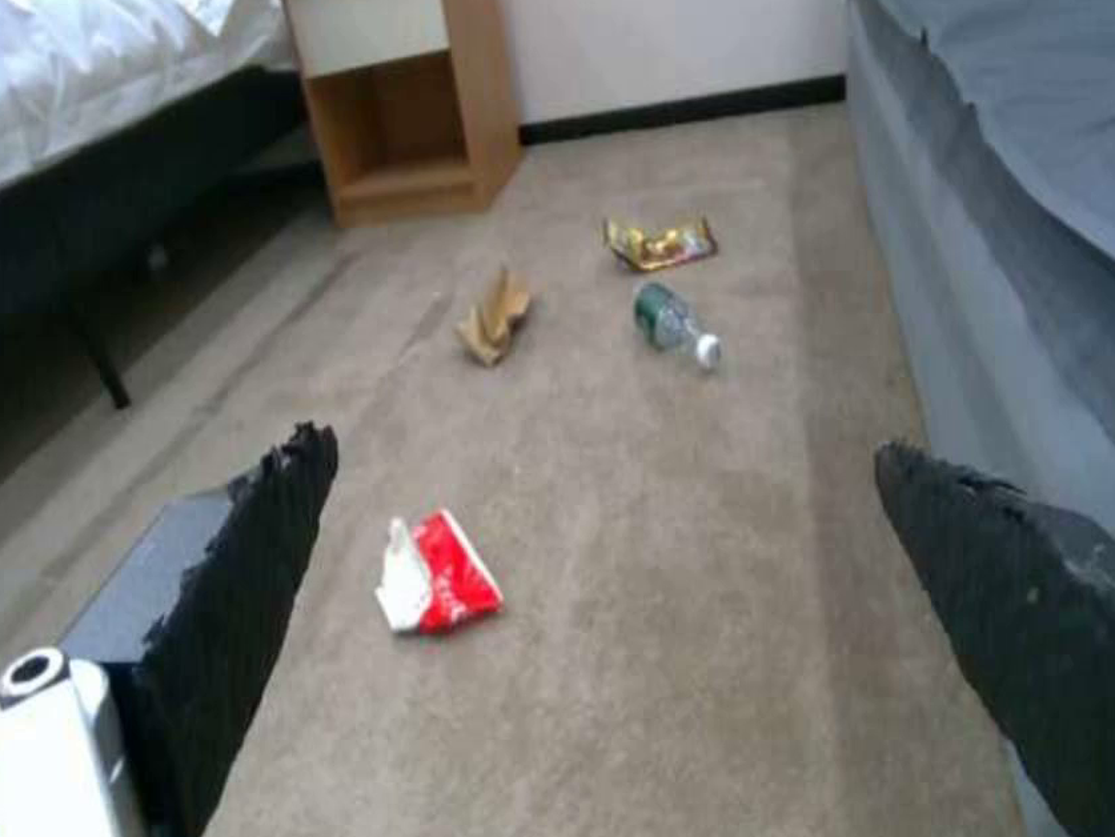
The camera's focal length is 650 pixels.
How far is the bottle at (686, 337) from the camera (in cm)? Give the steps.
Real size ~ 15.3 cm
Opposite edges: (636, 295), (717, 364)
Size in pixels = sqrt((717 - 636)**2 + (364 - 295)**2) = 106 px
Distance from the camera = focal length * real size / size in pixels = 650 * 15.3 / 106 = 93.8 cm
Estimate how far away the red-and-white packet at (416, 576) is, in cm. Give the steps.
Real size ~ 11.6 cm
Opposite edges: (376, 592), (477, 553)
Size in pixels = sqrt((477 - 376)**2 + (592 - 553)**2) = 108 px
Distance from the camera = focal length * real size / size in pixels = 650 * 11.6 / 108 = 69.8 cm
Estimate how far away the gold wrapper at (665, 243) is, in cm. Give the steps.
Real size ~ 19.8 cm
Opposite edges: (606, 245), (716, 243)
Size in pixels = sqrt((716 - 606)**2 + (245 - 243)**2) = 110 px
Distance from the camera = focal length * real size / size in pixels = 650 * 19.8 / 110 = 117.0 cm
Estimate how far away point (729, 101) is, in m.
1.644
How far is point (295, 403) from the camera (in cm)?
106.2
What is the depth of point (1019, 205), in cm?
41.3
